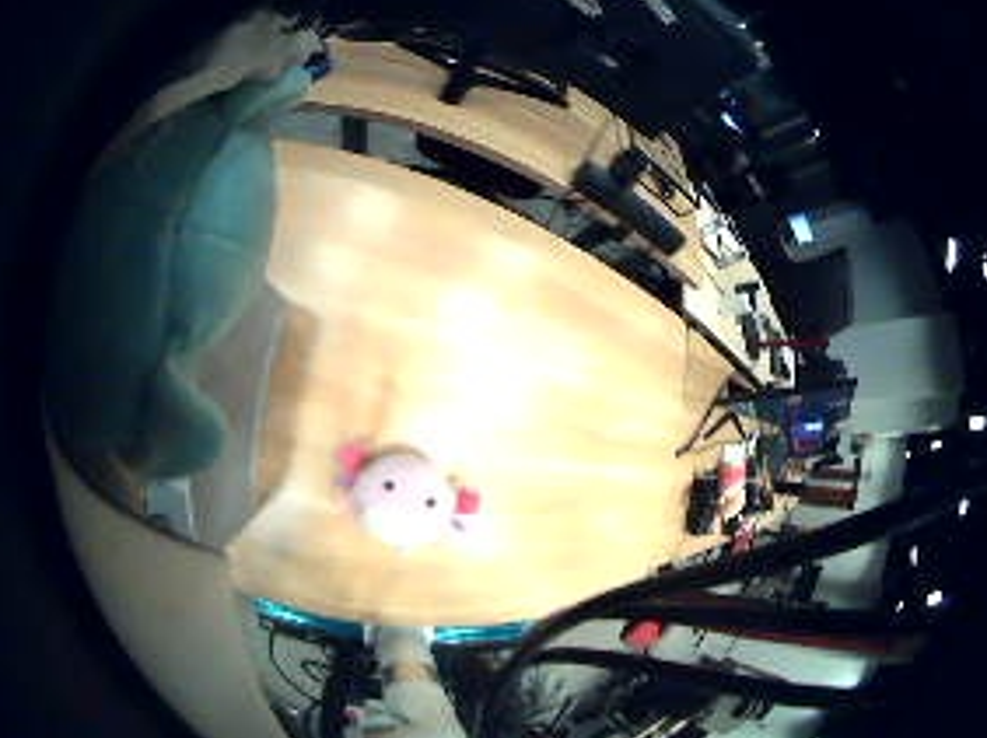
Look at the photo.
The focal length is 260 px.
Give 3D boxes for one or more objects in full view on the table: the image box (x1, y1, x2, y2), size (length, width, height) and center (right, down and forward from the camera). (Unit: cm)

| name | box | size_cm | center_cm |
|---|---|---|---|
| pink plush toy | [340, 444, 480, 549] | [16.4, 11.0, 9.5] | [-10.7, 14.8, 30.2] |

